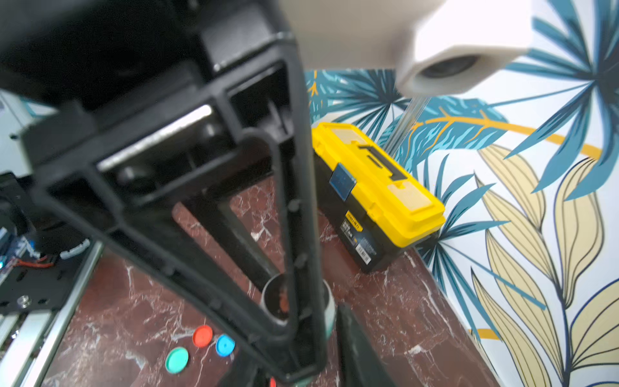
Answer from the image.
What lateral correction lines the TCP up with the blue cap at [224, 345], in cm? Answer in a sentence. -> The lateral shift required before the jaws line up with the blue cap at [224, 345] is 12.0 cm to the left.
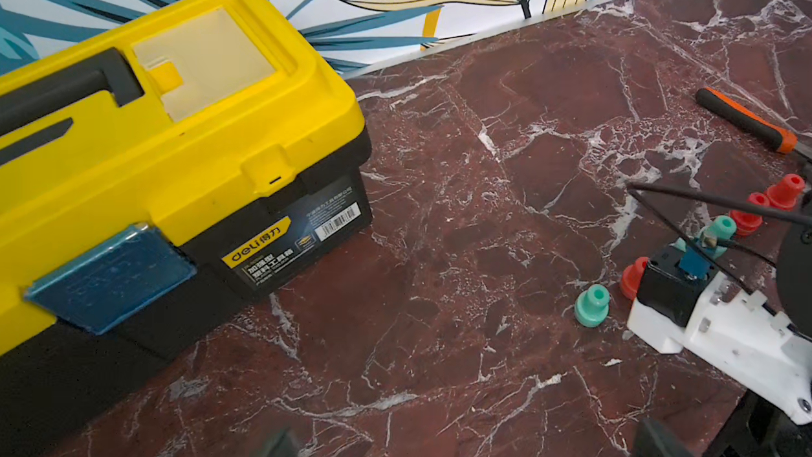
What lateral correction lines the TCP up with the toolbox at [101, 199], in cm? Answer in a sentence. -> The lateral shift required before the jaws line up with the toolbox at [101, 199] is 20.1 cm to the left.
